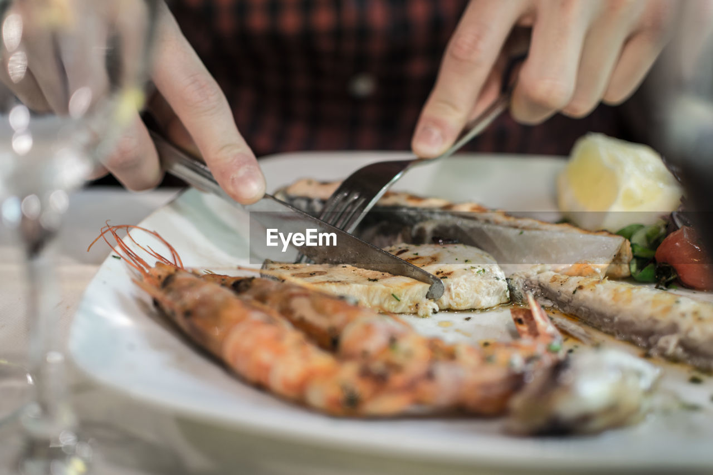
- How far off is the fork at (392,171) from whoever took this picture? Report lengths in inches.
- 13.6 inches
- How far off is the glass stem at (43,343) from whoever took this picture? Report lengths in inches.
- 7.9 inches
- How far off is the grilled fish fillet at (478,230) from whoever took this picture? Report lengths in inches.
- 13.3 inches
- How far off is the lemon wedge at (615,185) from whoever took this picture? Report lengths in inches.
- 14.1 inches
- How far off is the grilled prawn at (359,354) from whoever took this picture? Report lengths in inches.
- 8.6 inches
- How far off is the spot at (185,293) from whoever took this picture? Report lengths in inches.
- 9.8 inches
